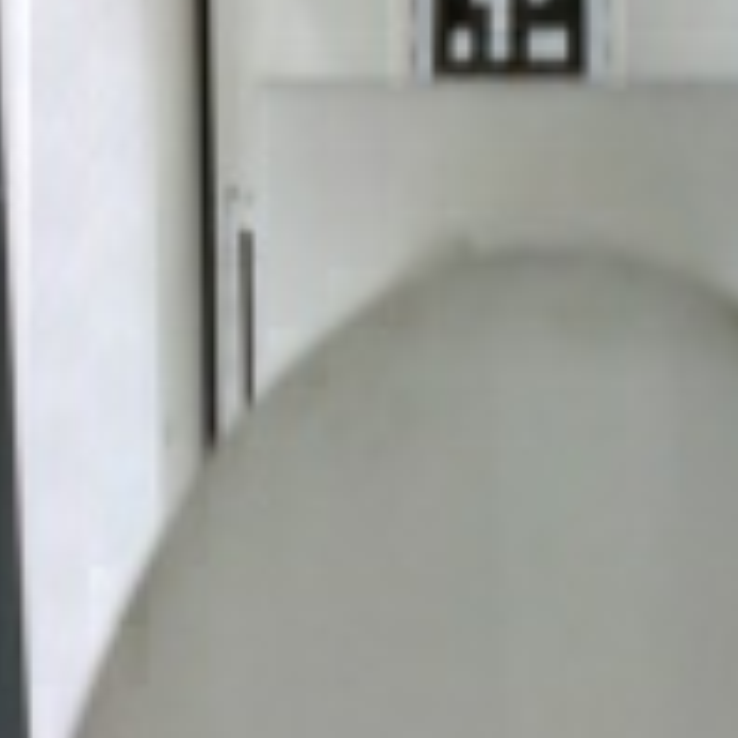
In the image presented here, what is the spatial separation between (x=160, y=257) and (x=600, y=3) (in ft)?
0.20

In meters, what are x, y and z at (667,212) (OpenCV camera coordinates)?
(0.029, -0.009, 0.117)

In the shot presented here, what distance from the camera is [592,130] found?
0.383 ft

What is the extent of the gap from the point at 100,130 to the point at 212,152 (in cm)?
2.5

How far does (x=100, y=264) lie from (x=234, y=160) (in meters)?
0.03

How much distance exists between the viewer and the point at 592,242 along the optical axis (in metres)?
0.12

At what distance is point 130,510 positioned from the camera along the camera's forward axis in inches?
6.26

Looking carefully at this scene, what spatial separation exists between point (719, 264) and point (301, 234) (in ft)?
0.14

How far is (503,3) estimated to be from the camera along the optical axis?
159 millimetres

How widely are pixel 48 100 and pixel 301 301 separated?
0.05 metres

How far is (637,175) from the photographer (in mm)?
117

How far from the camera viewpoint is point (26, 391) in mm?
157

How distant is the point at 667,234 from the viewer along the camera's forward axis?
11.7 centimetres

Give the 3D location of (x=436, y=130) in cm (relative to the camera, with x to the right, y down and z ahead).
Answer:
(0.7, -1.3, 11.8)

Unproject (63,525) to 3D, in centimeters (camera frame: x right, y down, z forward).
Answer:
(-4.2, 1.2, 15.9)

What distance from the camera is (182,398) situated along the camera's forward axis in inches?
6.58

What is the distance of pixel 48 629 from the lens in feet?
0.53

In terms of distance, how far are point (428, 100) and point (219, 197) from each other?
6.4 cm
